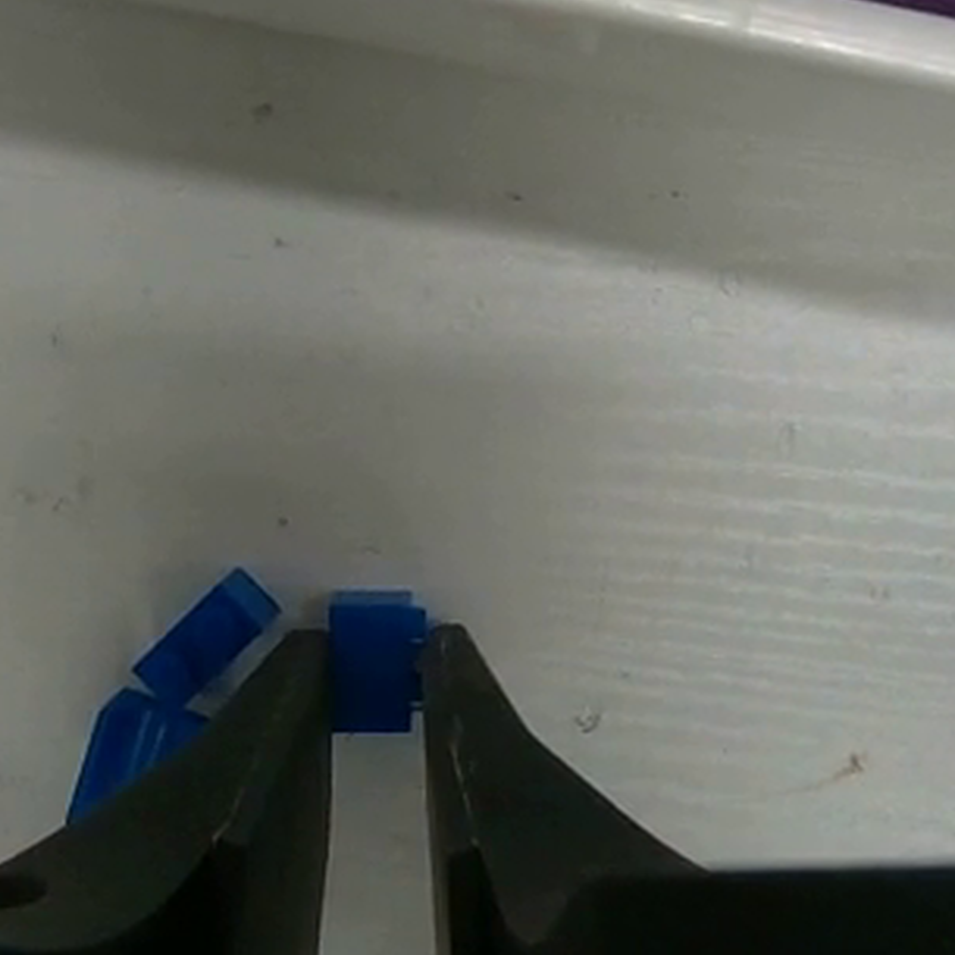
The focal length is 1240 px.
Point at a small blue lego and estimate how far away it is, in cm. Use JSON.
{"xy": [377, 627], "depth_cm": 14.8}
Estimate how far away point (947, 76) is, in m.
0.082
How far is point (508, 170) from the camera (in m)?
0.144
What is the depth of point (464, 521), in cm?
15.0
